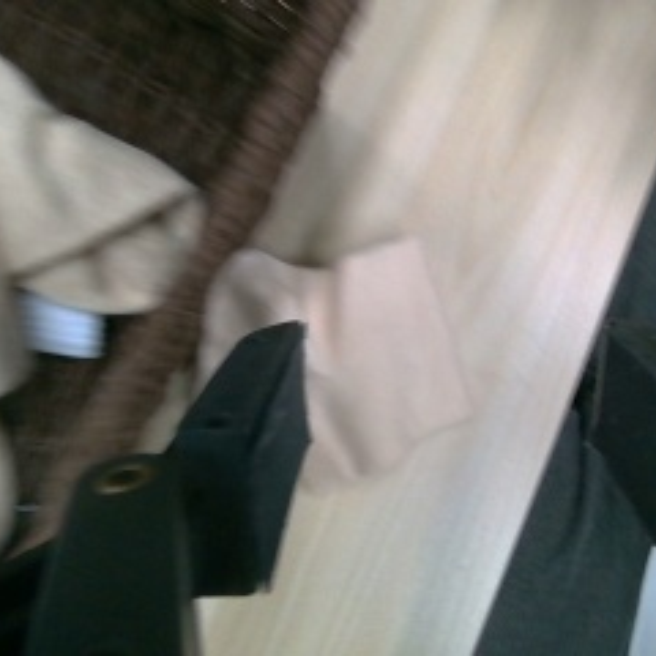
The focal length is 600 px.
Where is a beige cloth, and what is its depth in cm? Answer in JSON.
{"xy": [381, 375], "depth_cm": 24.6}
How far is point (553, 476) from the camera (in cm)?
35.5
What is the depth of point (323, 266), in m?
0.242
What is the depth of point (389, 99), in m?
0.254
